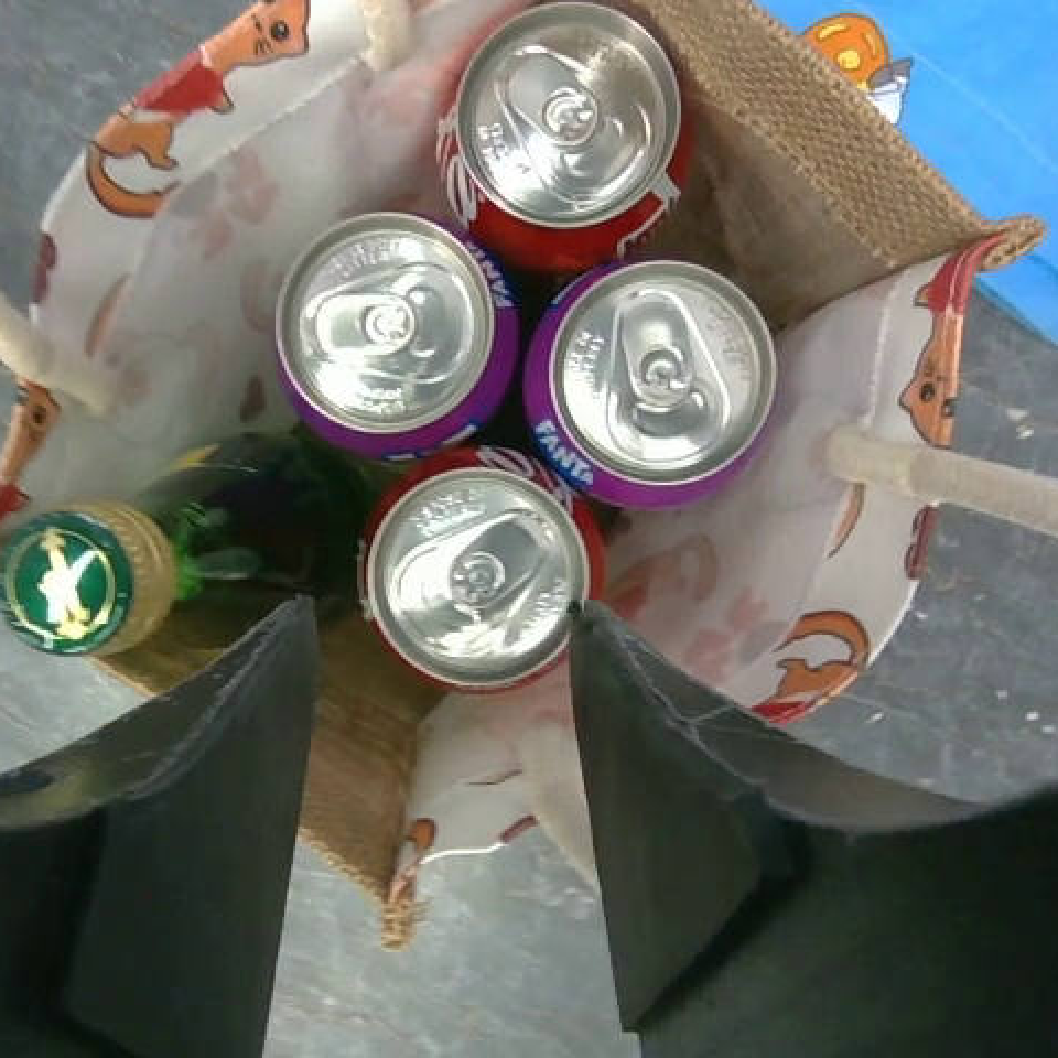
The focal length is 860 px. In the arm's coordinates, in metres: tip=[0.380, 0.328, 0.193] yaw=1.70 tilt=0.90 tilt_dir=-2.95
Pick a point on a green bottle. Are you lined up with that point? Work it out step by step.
Green bottle: pixel (78, 578)
Going straight down, the gripper lands at: (459, 604)
Gap right in the picture ≈ -0.059 m
Gap up in the picture ≈ 0.009 m
Picture right, in the arm's axes = (cos(yaw), sin(yaw)) = (cos(1.70), sin(1.70)) = (-0.129, 0.992)
Picture up, in the arm's axes = (-sin(yaw), cos(yaw)) = (-0.992, -0.129)
Move = gap right · picture right + gap up · picture up = -0.059 · (-0.129, 0.992) + 0.009 · (-0.992, -0.129) = (-0.001, -0.060) m
Target = tip + move = (0.380, 0.328) + (-0.001, -0.060) = (0.379, 0.268) m
Length of the move = √((-0.001)² + (-0.060)²) = 0.060 m
Lined up (within 0.02 m)? 0.060 ≥ 0.02, so no
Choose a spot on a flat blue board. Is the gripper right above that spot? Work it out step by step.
Flat blue board: pixel (1003, 113)
Going straight down, the gripper lands at: (459, 604)
Gap right in the picture ≈ 0.183 m
Gap up in the picture ≈ 0.164 m
Picture right, in the arm's axes = (cos(yaw), sin(yaw)) = (cos(1.70), sin(1.70)) = (-0.129, 0.992)
Picture up, in the arm's axes = (-sin(yaw), cos(yaw)) = (-0.992, -0.129)
Move = gap right · picture right + gap up · picture up = 0.183 · (-0.129, 0.992) + 0.164 · (-0.992, -0.129) = (-0.186, 0.160) m
Target = tip + move = (0.380, 0.328) + (-0.186, 0.160) = (0.194, 0.488) m
Length of the move = √((-0.186)² + 0.160²) = 0.245 m
Lined up (within 0.02 m)? 0.245 ≥ 0.02, so no
